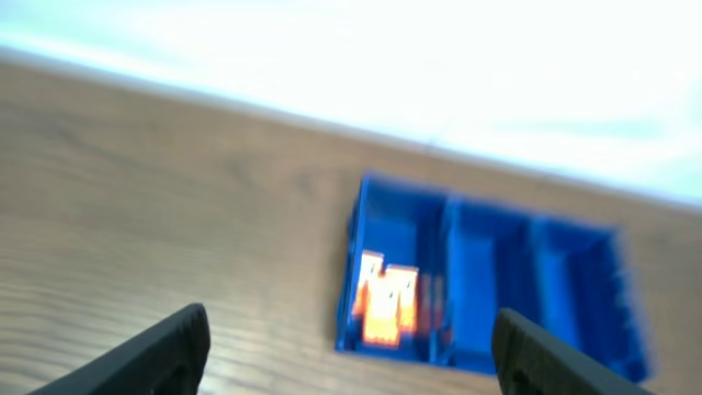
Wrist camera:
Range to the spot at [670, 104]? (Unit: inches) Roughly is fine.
approximately 15 inches
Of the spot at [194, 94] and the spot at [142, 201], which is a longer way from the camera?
the spot at [194, 94]
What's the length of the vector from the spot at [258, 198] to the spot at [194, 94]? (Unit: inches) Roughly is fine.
approximately 7 inches
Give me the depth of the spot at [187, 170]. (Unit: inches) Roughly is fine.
approximately 16 inches
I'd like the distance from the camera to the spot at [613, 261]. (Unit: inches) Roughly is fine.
approximately 15 inches
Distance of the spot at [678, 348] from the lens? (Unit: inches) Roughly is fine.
approximately 17 inches
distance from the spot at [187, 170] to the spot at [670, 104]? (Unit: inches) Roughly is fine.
approximately 22 inches
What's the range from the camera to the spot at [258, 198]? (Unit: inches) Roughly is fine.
approximately 16 inches
